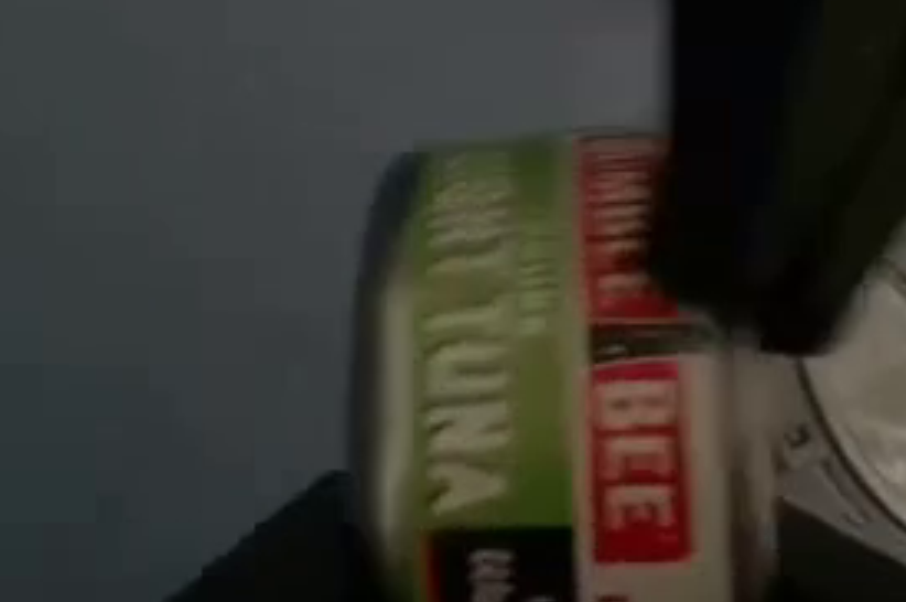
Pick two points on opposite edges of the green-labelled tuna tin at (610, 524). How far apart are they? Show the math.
Physical size ≈ 2.9 cm
Endpoints: (375, 538), (745, 517)
Size in the image = √((745 - 375)² + (538 - 517)²) = 371 px
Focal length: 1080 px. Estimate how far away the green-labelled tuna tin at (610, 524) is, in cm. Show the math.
Depth = focal length · physical size / size in the image = 1080 · 2.9 / 371 = 8.4 cm
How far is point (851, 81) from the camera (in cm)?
7.8
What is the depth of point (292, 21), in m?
0.239
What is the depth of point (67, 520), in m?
0.161
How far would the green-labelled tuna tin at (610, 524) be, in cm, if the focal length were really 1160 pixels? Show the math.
Depth = focal length · physical size / size in the image = 1160 · 2.9 / 371 = 9.1 cm
